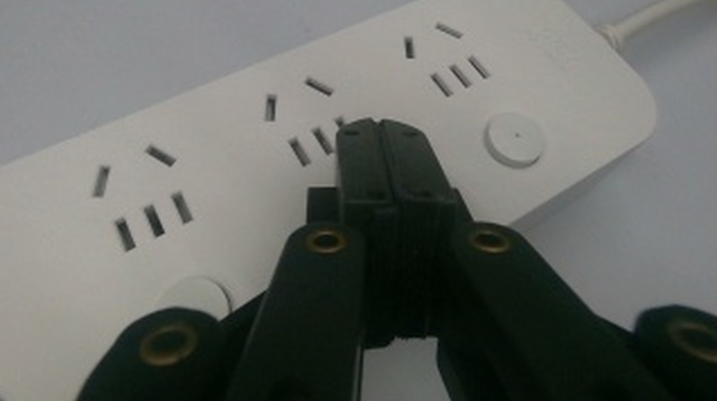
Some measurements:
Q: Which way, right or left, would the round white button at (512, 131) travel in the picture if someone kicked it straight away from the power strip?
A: Right.
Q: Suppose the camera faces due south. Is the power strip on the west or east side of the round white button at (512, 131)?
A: East.
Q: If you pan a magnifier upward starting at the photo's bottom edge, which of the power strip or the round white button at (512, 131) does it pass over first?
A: The power strip.
